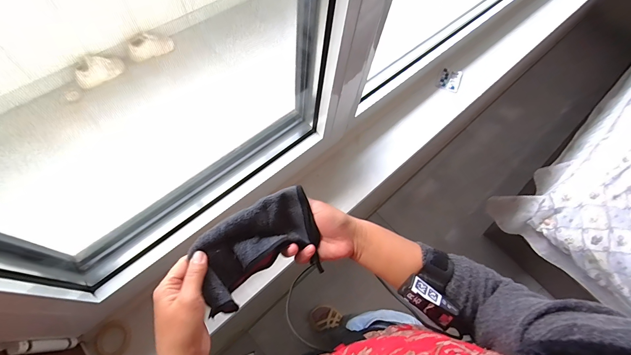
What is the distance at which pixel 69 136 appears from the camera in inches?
74.39

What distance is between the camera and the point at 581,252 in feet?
3.513

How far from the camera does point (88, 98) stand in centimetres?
185.1

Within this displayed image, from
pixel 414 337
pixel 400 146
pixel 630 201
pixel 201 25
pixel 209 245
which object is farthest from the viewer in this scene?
pixel 201 25

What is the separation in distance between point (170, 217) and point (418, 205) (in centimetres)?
170.2

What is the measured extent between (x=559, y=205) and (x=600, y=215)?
0.374ft

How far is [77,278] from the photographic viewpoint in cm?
44.7

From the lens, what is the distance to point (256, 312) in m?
1.313

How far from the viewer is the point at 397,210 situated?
6.483 ft

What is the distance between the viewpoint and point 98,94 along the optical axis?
6.156 feet

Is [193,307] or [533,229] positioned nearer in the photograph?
[193,307]

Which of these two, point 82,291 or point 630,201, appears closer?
point 82,291

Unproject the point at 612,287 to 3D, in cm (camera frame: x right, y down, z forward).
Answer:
(103.2, 38.1, 107.7)

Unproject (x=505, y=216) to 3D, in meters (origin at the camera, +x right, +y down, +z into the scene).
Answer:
(0.800, 0.163, 1.297)

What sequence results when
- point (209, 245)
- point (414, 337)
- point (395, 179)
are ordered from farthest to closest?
point (395, 179)
point (209, 245)
point (414, 337)

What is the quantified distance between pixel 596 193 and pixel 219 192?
1265 mm

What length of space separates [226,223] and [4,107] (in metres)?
2.069

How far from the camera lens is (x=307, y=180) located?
74.6 cm

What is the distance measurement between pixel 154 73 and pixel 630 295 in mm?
2597

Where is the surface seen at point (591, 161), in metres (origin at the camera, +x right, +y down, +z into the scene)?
(1.039, -0.059, 1.162)

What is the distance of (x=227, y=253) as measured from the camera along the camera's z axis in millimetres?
381

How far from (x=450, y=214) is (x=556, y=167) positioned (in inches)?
25.06

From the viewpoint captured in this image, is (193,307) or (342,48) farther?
(342,48)
